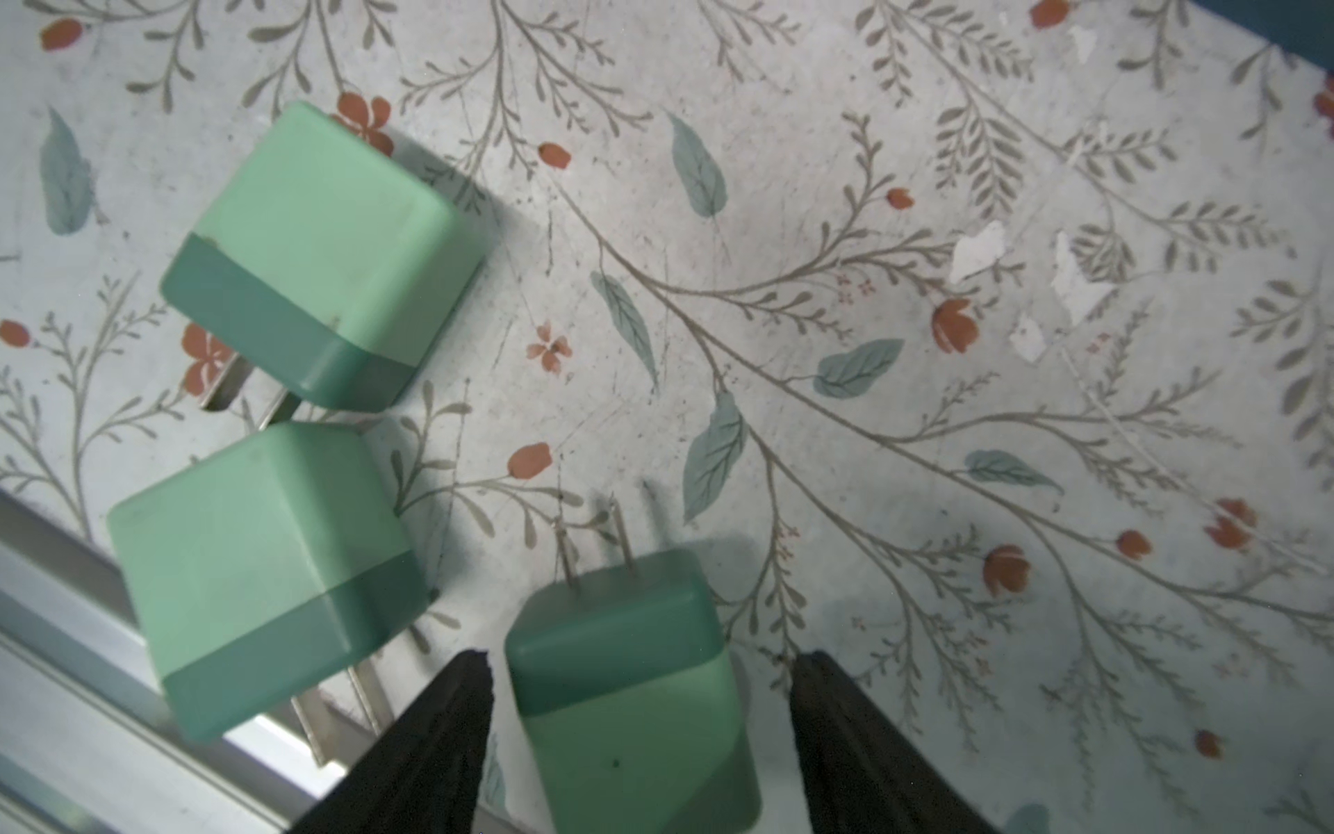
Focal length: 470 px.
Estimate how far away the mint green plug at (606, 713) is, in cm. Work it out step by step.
Actual size ≈ 3.9 cm
Endpoints: (526, 734), (736, 681)
Apparent size = √((736 − 526)² + (734 − 681)²) = 217 px
Distance = focal length × actual size / apparent size = 470 × 3.9 / 217 = 8.4 cm
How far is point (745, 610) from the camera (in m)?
0.114
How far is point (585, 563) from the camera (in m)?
0.114
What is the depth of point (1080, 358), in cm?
11.7
